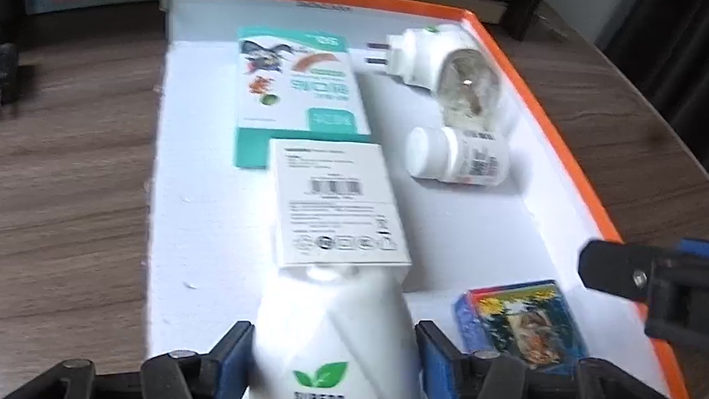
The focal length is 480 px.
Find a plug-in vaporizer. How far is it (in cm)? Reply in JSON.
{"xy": [436, 71], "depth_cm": 30.5}
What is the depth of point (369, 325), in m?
0.112
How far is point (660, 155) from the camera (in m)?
0.389
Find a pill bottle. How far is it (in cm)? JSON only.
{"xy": [459, 162], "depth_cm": 26.2}
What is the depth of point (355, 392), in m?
0.110
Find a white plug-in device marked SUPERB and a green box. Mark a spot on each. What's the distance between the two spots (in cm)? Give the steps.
White plug-in device marked SUPERB: pixel (335, 362), depth: about 11.0 cm
Green box: pixel (300, 90), depth: about 25.8 cm
Offset in the image plane: about 10.7 cm
Depth offset = 25.8 - 11.0 = 14.8 cm
Straight-line distance = sqrt(offset in the image plane^2 + depth offset^2) = sqrt(10.7^2 + 14.8^2) = 18.3 cm
